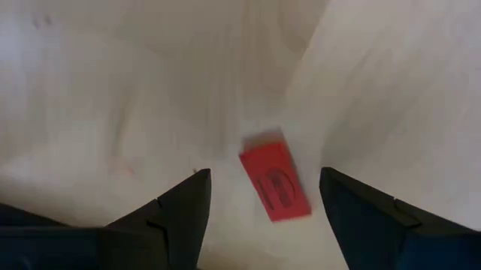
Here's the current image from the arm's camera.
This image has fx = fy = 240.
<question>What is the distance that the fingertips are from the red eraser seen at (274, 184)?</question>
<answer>0.013m</answer>
